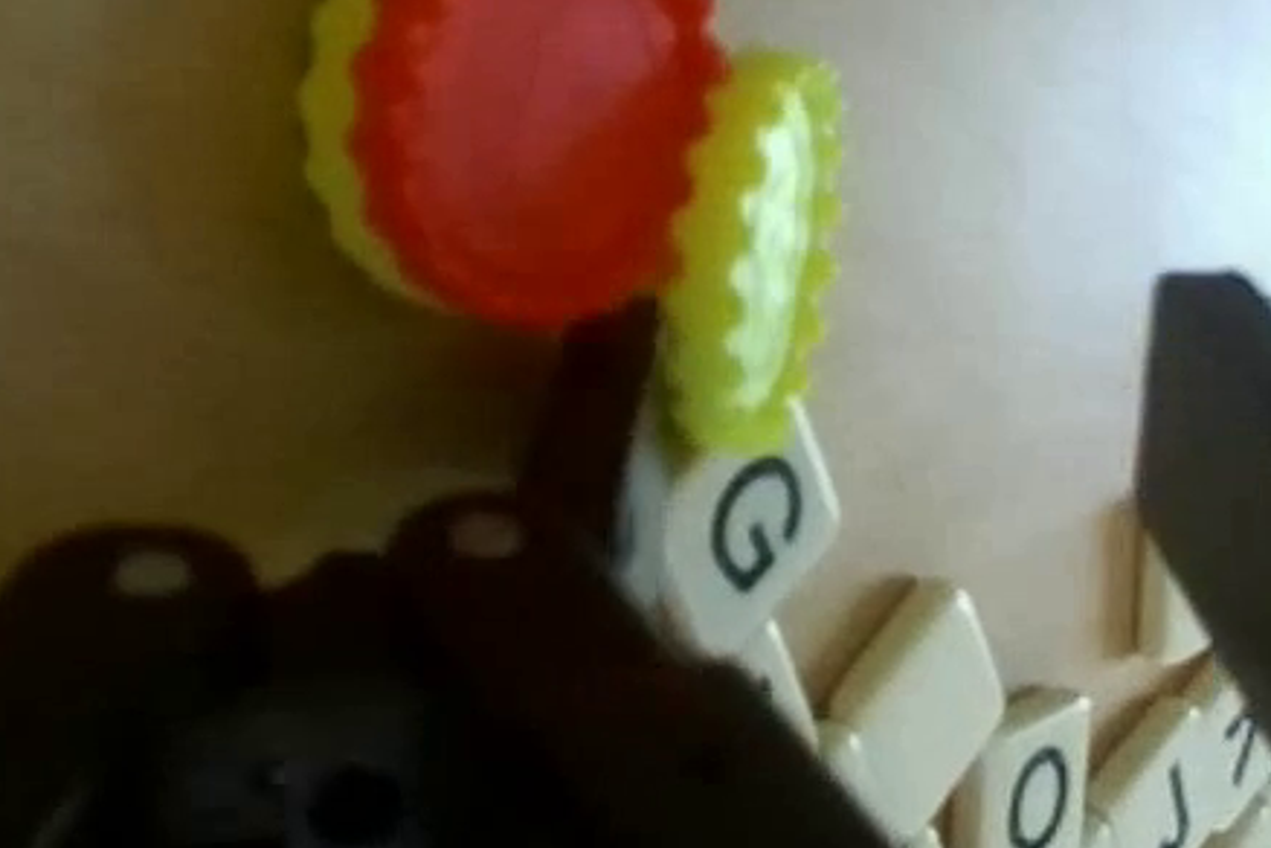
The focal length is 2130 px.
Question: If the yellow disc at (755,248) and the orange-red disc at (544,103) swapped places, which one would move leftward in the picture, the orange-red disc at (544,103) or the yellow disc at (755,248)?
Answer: the yellow disc

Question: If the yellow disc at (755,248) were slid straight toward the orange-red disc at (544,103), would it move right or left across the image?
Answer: left

